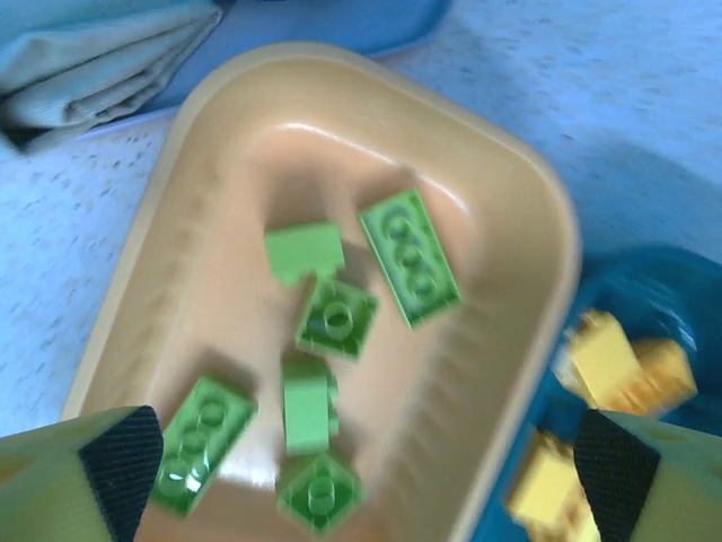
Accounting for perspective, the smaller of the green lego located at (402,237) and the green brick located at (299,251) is the green brick.
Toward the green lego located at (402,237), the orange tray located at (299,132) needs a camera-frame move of 4.9 cm right, 4.9 cm down and 0.9 cm forward.
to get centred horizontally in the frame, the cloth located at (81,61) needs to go right.
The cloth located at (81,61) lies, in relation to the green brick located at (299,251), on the left side of it in the image.
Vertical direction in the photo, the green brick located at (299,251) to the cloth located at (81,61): up.
